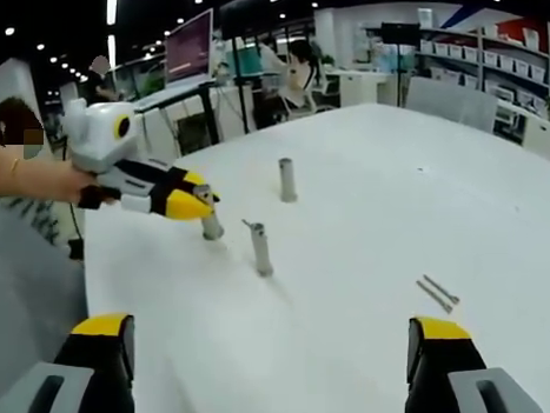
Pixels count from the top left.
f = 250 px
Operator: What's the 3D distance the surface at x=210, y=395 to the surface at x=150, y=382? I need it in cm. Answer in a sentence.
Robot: The 3D distance between the surface at x=210, y=395 and the surface at x=150, y=382 comes to 5.7 cm.
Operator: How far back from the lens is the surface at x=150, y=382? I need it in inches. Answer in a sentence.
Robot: The surface at x=150, y=382 sits 6.1 in from the camera.
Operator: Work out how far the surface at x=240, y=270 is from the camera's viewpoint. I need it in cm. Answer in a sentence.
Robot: Looking through the camera, the surface at x=240, y=270 is about 27.2 cm away.
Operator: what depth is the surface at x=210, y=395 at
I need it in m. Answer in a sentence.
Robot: The distance from the camera to the surface at x=210, y=395 is 0.151 m.
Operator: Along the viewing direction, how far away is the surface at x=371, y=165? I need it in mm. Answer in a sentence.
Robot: The surface at x=371, y=165 lies at roughly 470 mm from the camera.
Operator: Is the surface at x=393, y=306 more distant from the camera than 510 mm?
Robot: no
